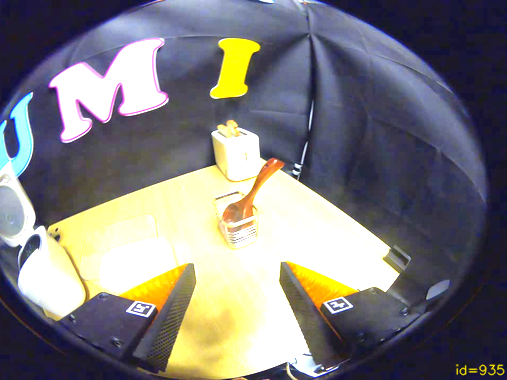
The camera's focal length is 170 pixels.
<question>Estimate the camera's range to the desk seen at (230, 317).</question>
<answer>approximately 22.7 centimeters</answer>
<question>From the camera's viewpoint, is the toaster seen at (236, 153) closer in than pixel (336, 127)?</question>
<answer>yes</answer>
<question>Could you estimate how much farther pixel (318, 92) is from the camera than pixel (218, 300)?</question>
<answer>approximately 31.2 centimeters</answer>
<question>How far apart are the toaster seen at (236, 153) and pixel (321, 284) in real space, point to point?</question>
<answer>approximately 47.9 centimeters</answer>
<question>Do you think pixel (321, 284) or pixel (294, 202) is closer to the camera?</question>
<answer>pixel (321, 284)</answer>
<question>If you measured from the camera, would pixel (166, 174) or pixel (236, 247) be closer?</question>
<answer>pixel (236, 247)</answer>
